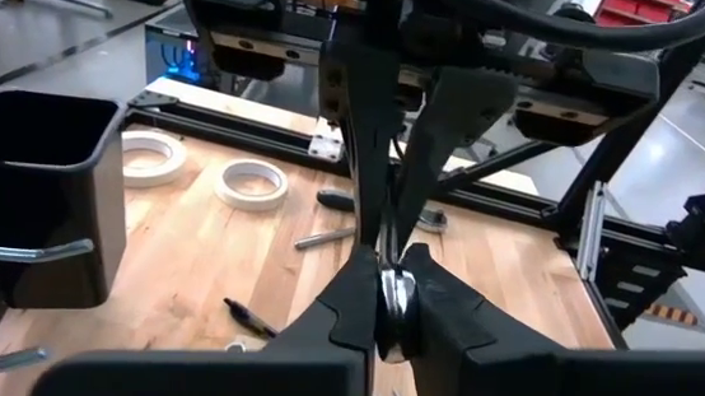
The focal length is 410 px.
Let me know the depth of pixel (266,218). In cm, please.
Around 55.4cm.
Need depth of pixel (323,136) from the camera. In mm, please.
Around 729mm.
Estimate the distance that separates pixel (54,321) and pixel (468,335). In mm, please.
Around 431mm.
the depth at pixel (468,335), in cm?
Around 6.3cm.
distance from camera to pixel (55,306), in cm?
Around 30.4cm.
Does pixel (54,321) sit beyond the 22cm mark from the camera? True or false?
True.
